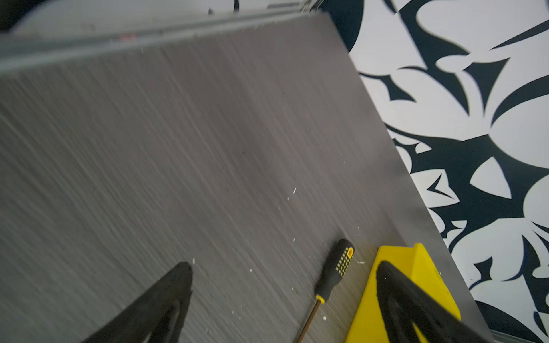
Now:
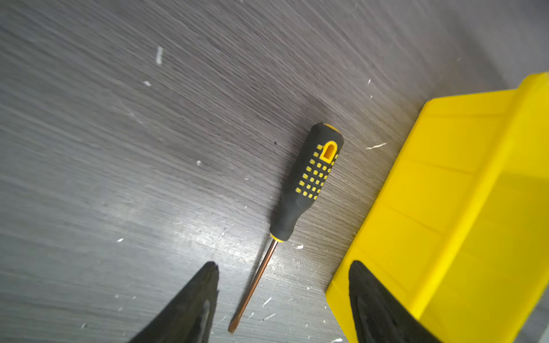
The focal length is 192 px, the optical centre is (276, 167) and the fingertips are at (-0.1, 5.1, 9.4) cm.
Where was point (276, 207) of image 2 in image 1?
[319, 281]
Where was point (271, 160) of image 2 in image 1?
[320, 251]
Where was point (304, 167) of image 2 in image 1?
[339, 257]
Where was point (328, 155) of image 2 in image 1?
[349, 254]
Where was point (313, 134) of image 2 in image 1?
[342, 243]
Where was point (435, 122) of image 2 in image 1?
[386, 256]
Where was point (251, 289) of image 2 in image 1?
[302, 333]
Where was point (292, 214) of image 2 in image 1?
[331, 283]
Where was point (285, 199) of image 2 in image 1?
[328, 272]
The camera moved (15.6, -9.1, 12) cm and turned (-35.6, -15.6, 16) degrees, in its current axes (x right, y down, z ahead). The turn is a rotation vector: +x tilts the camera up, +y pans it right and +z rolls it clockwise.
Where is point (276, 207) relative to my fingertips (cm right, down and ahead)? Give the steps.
Same point in image 1: (319, 281)
Lens distortion: small
Without the rotation = (319, 281) rotated by (35.6, 15.6, -16) degrees = (384, 133)
Parallax in x = 384 - 276 = 108 px
Pixels from centre = 384 - 276 = 108 px
Depth = (focal length * move right - pixels from centre * move ahead) / parallax = (192 * 15.6 - 108 * 12) / 108 = (2995.2 - 1296) / 108 = 1699.2 / 108 = 15.7 cm
Right of the camera ~ 0.0 cm
Down from the camera ~ 3.1 cm
Offset = (right, down, depth) - fingertips = (0.0, 3.1, 15.7) - (-0.1, 5.1, 9.4) = (0.1, -2.0, 6.3) cm
Would the fingertips close on that exact spot? no
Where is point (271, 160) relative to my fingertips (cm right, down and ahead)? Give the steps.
Same point in image 1: (320, 251)
Lens distortion: small
Without the rotation = (320, 251) rotated by (35.6, 15.6, -16) degrees = (384, 105)
Parallax in x = 384 - 271 = 113 px
Pixels from centre = 384 - 276 = 108 px
Depth = (focal length * move right - pixels from centre * move ahead) / parallax = (192 * 15.6 - 108 * 12) / 113 = (2995.2 - 1296) / 113 = 1699.2 / 113 = 15.0 cm
Right of the camera = (x - centre x) * depth / focal length = (271 - 276) * 15.0 / 192 = -0.4 cm
Down from the camera = (y - centre y) * depth / focal length = (160 - 167) * 15.0 / 192 = -0.5 cm
Offset = (right, down, depth) - fingertips = (-0.4, -0.5, 15.0) - (-0.1, 5.1, 9.4) = (-0.3, -5.6, 5.6) cm
Would the fingertips close on that exact spot? no
